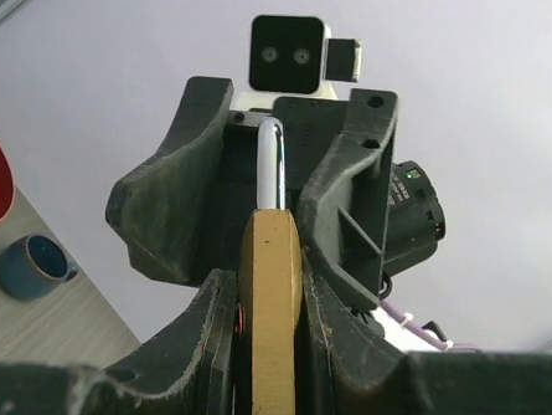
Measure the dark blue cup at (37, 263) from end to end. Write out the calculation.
Real size ≈ 9.4 cm
Edge pixels: (0, 286), (61, 249)
Size in the image = sqrt((61 - 0)^2 + (286 - 249)^2) = 71 px
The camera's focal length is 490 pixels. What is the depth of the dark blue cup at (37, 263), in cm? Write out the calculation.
Distance = focal length * real size / size in the image = 490 * 9.4 / 71 = 64.9 cm
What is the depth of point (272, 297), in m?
0.108
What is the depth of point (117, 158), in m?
0.839
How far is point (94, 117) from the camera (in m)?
0.824
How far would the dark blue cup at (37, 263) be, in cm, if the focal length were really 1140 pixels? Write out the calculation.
Distance = focal length * real size / size in the image = 1140 * 9.4 / 71 = 150.9 cm
